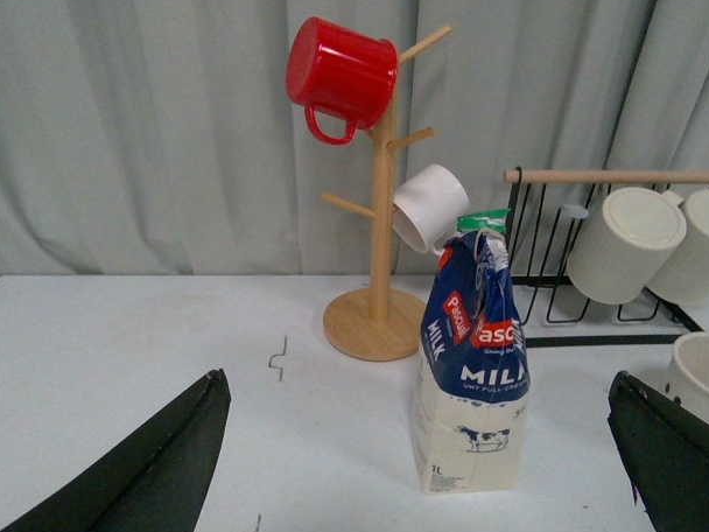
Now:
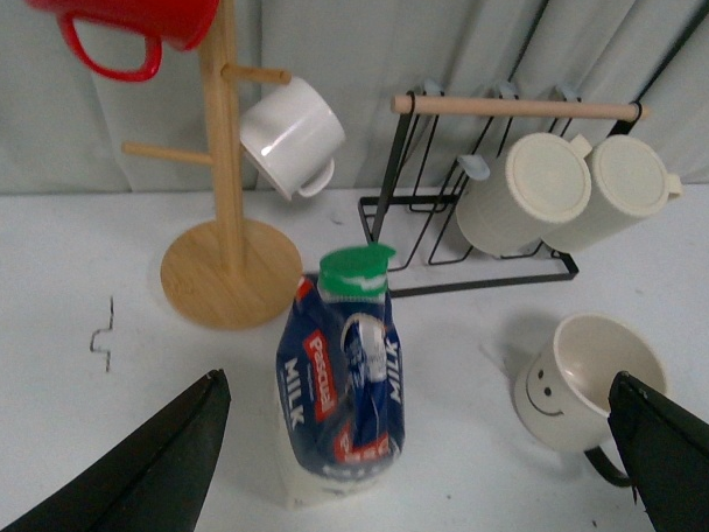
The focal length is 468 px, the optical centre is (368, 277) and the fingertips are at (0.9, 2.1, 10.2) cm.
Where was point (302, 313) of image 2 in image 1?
[442, 281]
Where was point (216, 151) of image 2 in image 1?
[377, 206]
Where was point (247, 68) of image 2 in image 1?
[404, 137]
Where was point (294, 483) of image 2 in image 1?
[433, 440]
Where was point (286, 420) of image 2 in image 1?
[429, 361]
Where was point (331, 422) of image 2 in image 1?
[467, 335]
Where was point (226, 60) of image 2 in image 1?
[390, 138]
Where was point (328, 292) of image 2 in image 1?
[463, 228]
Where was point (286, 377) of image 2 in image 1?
[429, 334]
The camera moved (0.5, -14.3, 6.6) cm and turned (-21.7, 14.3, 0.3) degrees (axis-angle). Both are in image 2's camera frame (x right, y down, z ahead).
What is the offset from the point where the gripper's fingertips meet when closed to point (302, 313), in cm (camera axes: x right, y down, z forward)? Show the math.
In image 1: (442, 281)
Lens distortion: small
Corrected for the turn = (442, 281) rotated by (21.7, -14.3, -0.3) degrees = (324, 95)
Disparity in y = 95 − 313 = -218 px
Pixels from centre = 95 − 277 = -182 px
Depth = (focal length × move down − pixels from centre × move ahead) ÷ disparity = (468 × (-14.3) − (-182) × 6.6) ÷ (-218) = (-6692.4 − (-1201.2)) ÷ (-218) = -5491.2 ÷ (-218) = 25.2 cm
Right of the camera = (x − centre x) × depth ÷ focal length = (302 − 368) × 25.2 ÷ 468 = -3.6 cm
Down from the camera = (y − centre y) × depth ÷ focal length = (313 − 277) × 25.2 ÷ 468 = 1.9 cm
From the fingertips = (right, down, depth) − fingertips = (-3.6, 1.9, 25.2) − (0.9, 2.1, 10.2) = (-4.5, -0.2, 15.0) cm
Between the fingers? no
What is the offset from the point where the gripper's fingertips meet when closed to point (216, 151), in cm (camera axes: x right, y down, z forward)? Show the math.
In image 1: (377, 206)
Lens distortion: small
Corrected for the turn = (377, 206) rotated by (21.7, -14.3, -0.3) degrees = (248, -3)
Disparity in y = -3 − 151 = -154 px
Pixels from centre = -3 − 277 = -280 px
Depth = (focal length × move down − pixels from centre × move ahead) ÷ disparity = (468 × (-14.3) − (-280) × 6.6) ÷ (-154) = (-6692.4 − (-1848)) ÷ (-154) = -4844.4 ÷ (-154) = 31.5 cm
Right of the camera = (x − centre x) × depth ÷ focal length = (216 − 368) × 31.5 ÷ 468 = -10.2 cm
Down from the camera = (y − centre y) × depth ÷ focal length = (151 − 277) × 31.5 ÷ 468 = -8.5 cm
From the fingertips = (right, down, depth) − fingertips = (-10.2, -8.5, 31.5) − (0.9, 2.1, 10.2) = (-11.1, -10.6, 21.3) cm
Between the fingers? no
